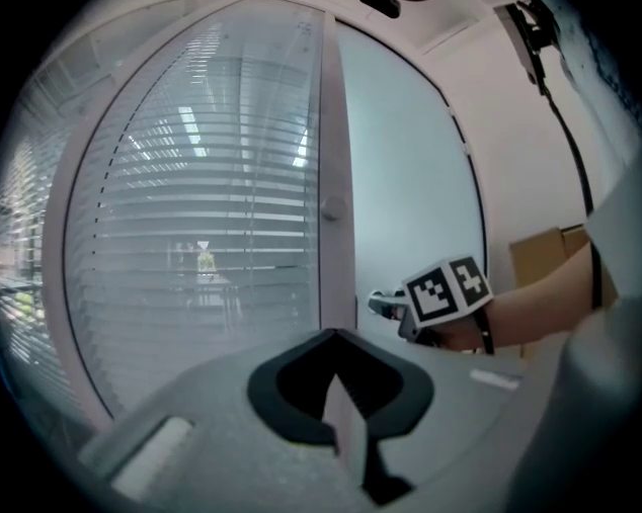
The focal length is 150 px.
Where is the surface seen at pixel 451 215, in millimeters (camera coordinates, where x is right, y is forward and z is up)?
(470, 436, 150)

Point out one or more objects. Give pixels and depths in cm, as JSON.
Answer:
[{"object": "post", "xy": [332, 150], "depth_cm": 19.1}]

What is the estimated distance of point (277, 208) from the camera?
17.2cm

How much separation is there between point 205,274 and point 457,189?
0.718 meters

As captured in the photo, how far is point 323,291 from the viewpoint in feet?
0.598

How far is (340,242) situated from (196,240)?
16.8 centimetres

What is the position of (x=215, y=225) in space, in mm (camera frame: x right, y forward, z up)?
(-117, 148, 34)

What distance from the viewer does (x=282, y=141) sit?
17.4 cm

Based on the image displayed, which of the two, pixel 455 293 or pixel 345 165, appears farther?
pixel 345 165

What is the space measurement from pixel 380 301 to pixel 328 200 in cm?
18.7

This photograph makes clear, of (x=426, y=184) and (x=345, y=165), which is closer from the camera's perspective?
(x=345, y=165)

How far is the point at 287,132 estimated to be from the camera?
176 millimetres

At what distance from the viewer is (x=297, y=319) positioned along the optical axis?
0.577ft

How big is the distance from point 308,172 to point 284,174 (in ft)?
0.108

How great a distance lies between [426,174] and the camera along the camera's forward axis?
523 mm

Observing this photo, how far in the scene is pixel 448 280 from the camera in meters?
0.125

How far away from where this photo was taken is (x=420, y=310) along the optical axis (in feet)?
0.491
